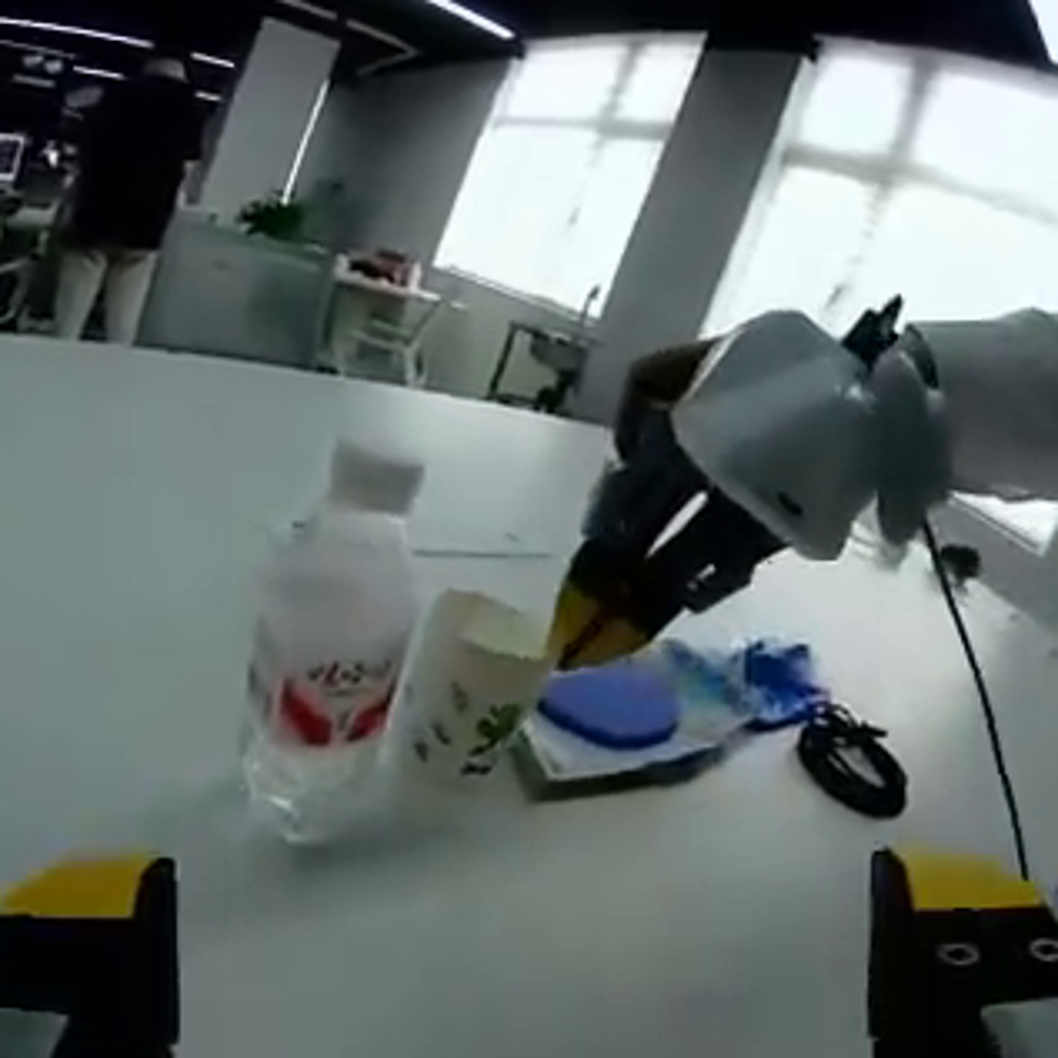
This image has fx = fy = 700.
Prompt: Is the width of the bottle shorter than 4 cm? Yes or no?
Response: no

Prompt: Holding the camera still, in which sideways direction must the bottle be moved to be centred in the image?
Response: right

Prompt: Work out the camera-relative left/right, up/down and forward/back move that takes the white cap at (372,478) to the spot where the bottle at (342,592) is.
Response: 1.2 cm left / 3.8 cm down / 0.8 cm forward

